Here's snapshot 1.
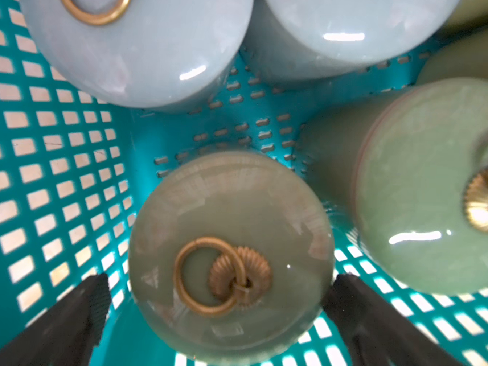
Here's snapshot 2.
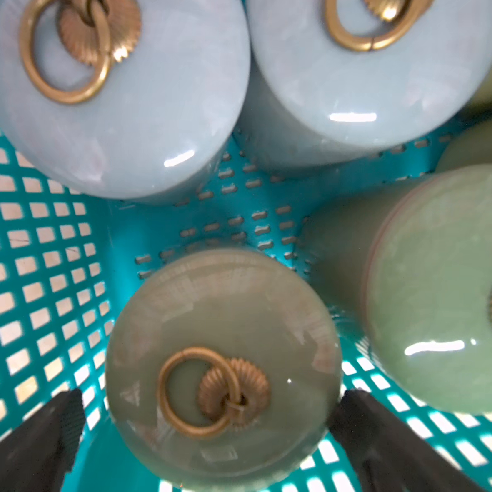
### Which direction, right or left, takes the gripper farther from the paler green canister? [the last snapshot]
Left.

